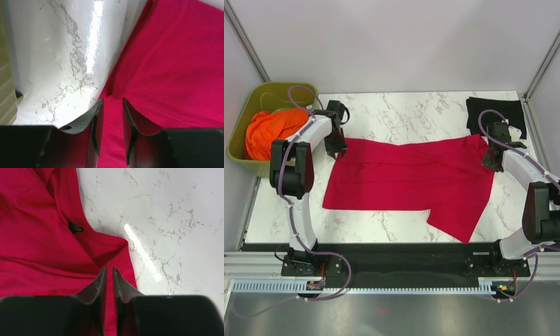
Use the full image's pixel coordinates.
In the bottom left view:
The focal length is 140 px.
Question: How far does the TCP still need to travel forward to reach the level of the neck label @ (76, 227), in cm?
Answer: That'd be 6.5 cm.

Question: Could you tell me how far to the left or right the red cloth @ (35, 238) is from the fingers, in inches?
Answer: Best guess: 4.1 in to the left.

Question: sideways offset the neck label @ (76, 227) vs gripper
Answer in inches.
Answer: About 1.8 in to the left.

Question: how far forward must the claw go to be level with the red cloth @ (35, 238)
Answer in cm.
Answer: 5.8 cm from the fingertips.

